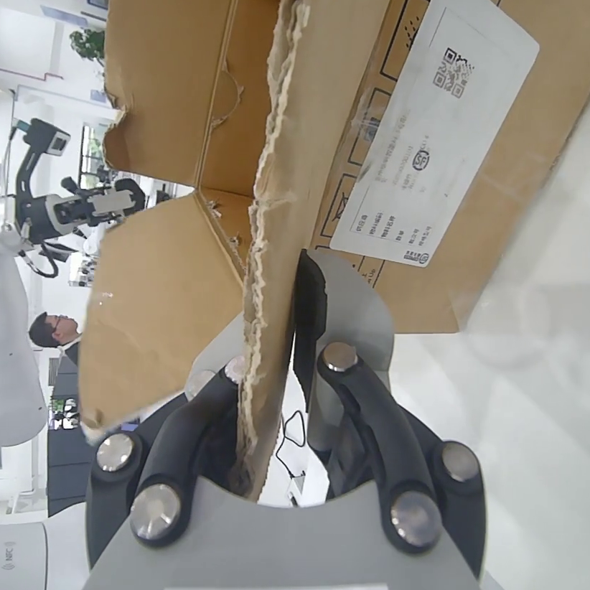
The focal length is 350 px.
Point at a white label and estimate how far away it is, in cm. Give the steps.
Pixel: (470, 59)
Edge pixels: (386, 259), (493, 4)
Size in pixels = sqrt((493 - 386)^2 + (259 - 4)^2) = 277 px
Real size: about 12.4 cm
Depth = focal length * real size / size in pixels = 350 * 12.4 / 277 = 15.7 cm
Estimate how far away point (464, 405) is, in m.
0.256
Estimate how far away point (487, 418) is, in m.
0.239
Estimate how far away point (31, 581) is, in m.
0.343
